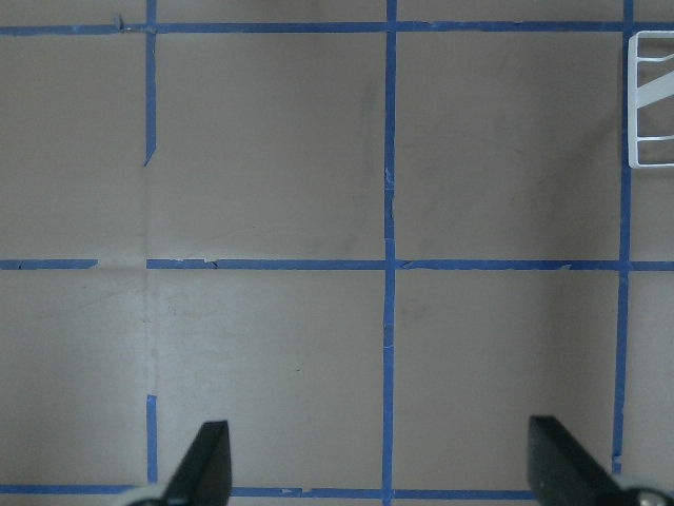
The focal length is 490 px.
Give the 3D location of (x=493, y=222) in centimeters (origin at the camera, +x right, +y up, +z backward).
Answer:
(15.3, 2.7, -49.5)

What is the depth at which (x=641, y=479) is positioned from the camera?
504mm

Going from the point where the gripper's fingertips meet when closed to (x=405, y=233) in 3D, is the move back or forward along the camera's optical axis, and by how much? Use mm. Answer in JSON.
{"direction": "forward", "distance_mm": 337}

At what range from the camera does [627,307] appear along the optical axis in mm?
497

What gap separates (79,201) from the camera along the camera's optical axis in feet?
1.641

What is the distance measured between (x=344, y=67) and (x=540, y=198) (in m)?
0.238

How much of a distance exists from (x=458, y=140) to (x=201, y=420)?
39.1 cm

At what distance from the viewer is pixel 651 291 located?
0.495 m

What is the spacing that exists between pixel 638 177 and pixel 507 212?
137mm

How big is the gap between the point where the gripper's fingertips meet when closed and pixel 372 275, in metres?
0.342

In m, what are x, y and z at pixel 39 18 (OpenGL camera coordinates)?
(-0.310, 0.236, -0.493)

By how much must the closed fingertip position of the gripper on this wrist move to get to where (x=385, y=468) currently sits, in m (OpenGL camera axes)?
(0.034, -0.168, -0.348)

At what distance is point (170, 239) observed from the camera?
1.642 ft

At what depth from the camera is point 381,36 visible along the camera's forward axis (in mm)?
489

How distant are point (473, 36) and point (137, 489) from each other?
1.912ft

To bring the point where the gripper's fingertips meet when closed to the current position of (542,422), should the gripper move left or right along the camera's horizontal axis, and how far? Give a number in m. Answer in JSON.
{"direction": "right", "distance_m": 0.047}

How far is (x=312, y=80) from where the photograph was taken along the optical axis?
19.37 inches

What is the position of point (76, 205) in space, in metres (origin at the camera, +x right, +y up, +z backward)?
(-0.274, 0.046, -0.500)

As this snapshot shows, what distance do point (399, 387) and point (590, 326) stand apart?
205mm

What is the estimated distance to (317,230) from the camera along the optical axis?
0.498 metres

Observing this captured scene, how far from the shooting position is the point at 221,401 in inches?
19.96

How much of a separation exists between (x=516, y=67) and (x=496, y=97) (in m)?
0.035
